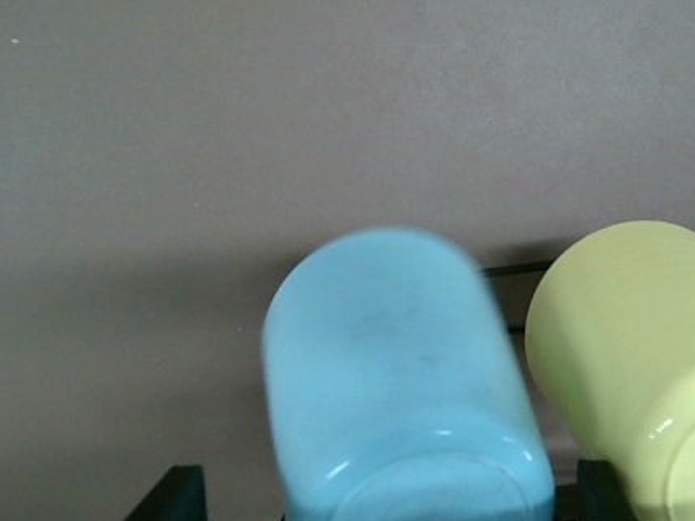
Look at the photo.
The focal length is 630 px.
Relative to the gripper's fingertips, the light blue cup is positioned 1 centimetre right, 2 centimetres up and 3 centimetres back.
